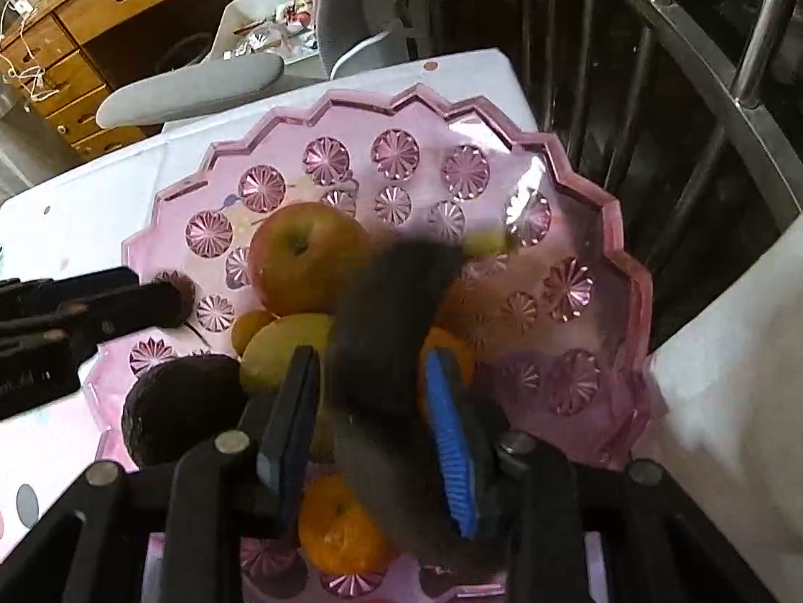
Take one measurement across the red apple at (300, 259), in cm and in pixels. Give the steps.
Actual size ≈ 6.1 cm
Edges: (270, 311), (332, 207)
Size in the image = √((332 − 270)² + (311 − 207)²) = 121 px
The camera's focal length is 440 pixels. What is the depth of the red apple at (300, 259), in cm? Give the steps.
Distance = focal length × actual size ÷ size in the image = 440 × 6.1 ÷ 121 = 22.2 cm
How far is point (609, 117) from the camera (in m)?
0.44
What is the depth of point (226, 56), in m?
0.70
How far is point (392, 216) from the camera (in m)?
0.26
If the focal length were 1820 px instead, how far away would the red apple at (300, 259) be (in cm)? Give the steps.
Distance = focal length × actual size ÷ size in the image = 1820 × 6.1 ÷ 121 = 91.8 cm
